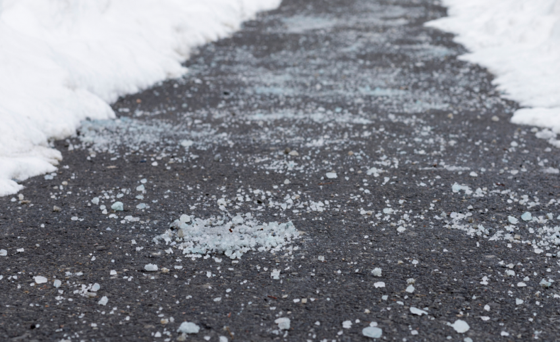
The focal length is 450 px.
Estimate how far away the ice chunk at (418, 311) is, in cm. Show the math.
Edge pixels: (409, 308), (427, 314)
Real size ≈ 11.4 cm
Apparent size = √((427 − 409)² + (314 − 308)²) = 19 px
Distance = focal length × real size ÷ apparent size = 450 × 11.4 ÷ 19 = 270.0 cm
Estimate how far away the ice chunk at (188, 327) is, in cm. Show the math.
Edge pixels: (179, 326), (199, 329)
Real size ≈ 11.8 cm
Apparent size = √((199 − 179)² + (329 − 326)²) = 20 px
Distance = focal length × real size ÷ apparent size = 450 × 11.8 ÷ 20 = 265.5 cm
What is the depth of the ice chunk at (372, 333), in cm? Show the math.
Edge pixels: (362, 331), (382, 333)
Real size ≈ 11.4 cm
Apparent size = √((382 − 362)² + (333 − 331)²) = 20 px
Distance = focal length × real size ÷ apparent size = 450 × 11.4 ÷ 20 = 256.5 cm
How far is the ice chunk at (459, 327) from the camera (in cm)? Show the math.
Edge pixels: (455, 320), (466, 331)
Real size ≈ 8.9 cm
Apparent size = √((466 − 455)² + (331 − 320)²) = 16 px
Distance = focal length × real size ÷ apparent size = 450 × 8.9 ÷ 16 = 250.3 cm
